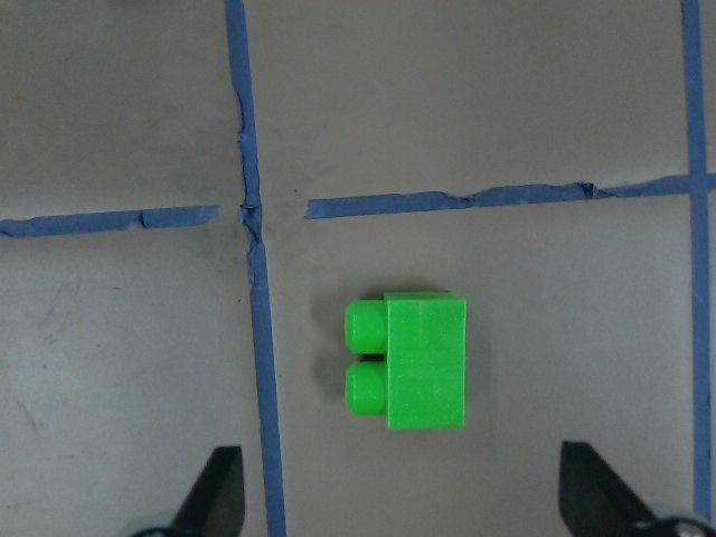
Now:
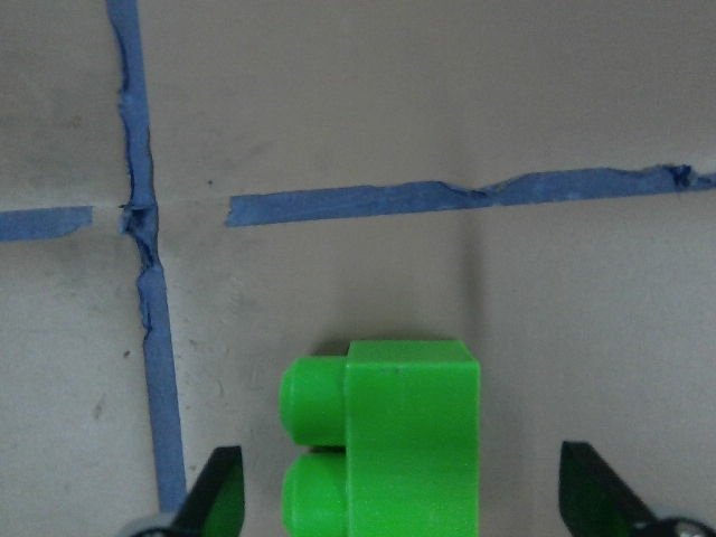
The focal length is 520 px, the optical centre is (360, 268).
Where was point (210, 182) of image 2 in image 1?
[296, 191]
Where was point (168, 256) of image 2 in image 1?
[267, 238]
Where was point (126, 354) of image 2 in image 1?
[239, 300]
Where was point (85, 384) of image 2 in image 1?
[211, 320]
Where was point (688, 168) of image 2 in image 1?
[592, 185]
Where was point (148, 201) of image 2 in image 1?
[255, 203]
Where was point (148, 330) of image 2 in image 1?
[253, 285]
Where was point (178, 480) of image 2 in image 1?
[270, 384]
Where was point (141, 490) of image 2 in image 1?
[246, 390]
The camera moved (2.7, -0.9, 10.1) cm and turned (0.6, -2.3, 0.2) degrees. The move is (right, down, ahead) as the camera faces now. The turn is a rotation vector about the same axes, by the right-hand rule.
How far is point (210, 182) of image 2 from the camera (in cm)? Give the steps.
In image 1: (296, 191)
Lens distortion: small
Corrected for the turn = (296, 191) rotated by (-0.6, 2.3, -0.2) degrees = (317, 197)
Shift in x = 317 - 210 = 107 px
Pixels from centre = 317 - 360 = -43 px
Depth = (focal length * move right - pixels from centre * move ahead) / shift = (520 * 2.7 - (-43) * 10.1) / 107 = (1404 - (-434.3)) / 107 = 1838.3 / 107 = 17.2 cm
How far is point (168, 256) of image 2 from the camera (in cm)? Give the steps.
In image 1: (267, 238)
Lens distortion: small
Corrected for the turn = (267, 238) rotated by (-0.6, 2.3, -0.2) degrees = (288, 244)
Shift in x = 288 - 168 = 120 px
Pixels from centre = 288 - 360 = -72 px
Depth = (focal length * move right - pixels from centre * move ahead) / shift = (520 * 2.7 - (-72) * 10.1) / 120 = (1404 - (-727.2)) / 120 = 2131.2 / 120 = 17.8 cm
